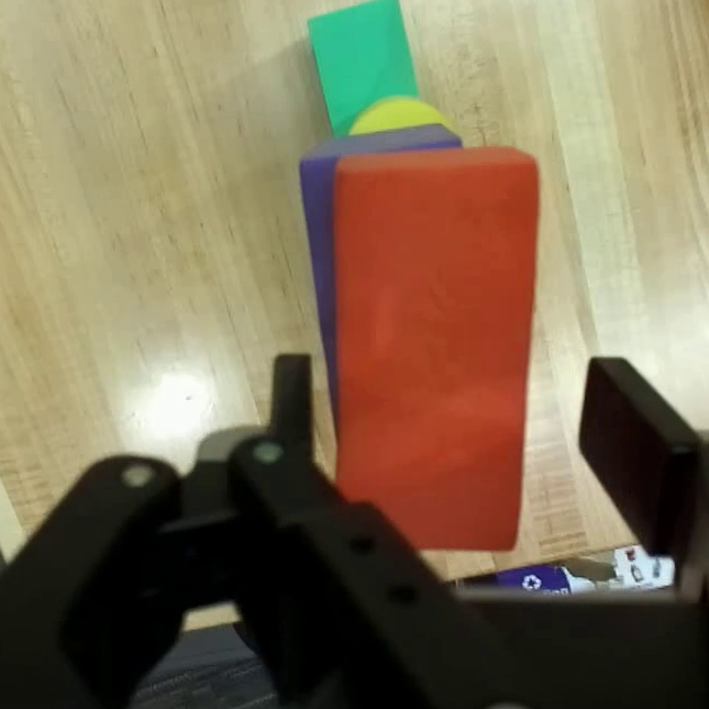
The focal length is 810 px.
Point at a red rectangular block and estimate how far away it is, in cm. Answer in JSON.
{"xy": [434, 207], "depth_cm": 14.0}
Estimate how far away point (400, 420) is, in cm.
15.1
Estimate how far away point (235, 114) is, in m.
0.404
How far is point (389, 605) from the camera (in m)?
0.084
